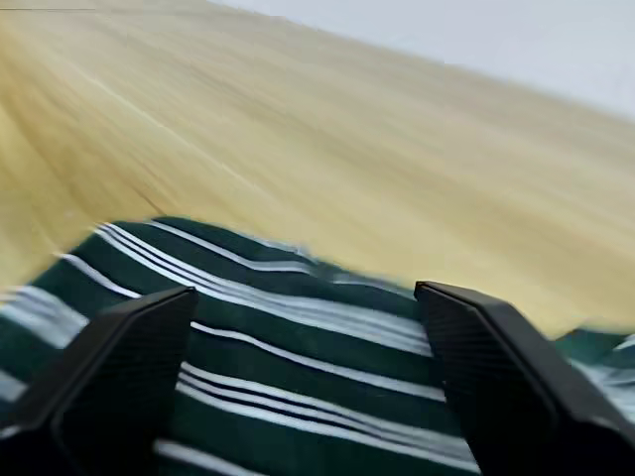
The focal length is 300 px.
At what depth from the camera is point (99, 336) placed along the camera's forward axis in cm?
6.3

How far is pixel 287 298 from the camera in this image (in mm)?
116

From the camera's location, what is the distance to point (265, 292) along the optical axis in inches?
4.68

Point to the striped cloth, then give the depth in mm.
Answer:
(298, 367), 98 mm

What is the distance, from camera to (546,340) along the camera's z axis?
2.41 inches

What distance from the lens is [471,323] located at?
0.069 meters

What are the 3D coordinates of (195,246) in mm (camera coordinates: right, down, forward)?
(-54, -4, 135)

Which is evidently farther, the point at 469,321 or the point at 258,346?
the point at 258,346

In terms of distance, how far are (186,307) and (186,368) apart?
2.2 cm

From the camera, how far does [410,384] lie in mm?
94

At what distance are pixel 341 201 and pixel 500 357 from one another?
13.9 cm

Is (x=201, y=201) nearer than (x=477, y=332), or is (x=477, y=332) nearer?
(x=477, y=332)

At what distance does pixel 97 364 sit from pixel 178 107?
0.269 m

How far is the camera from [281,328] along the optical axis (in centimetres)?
10.7

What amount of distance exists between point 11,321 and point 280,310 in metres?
0.100

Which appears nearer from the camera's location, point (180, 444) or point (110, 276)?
point (180, 444)

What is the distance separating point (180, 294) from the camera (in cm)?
8.8

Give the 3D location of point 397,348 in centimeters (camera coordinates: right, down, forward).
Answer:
(2.7, 3.2, 10.3)
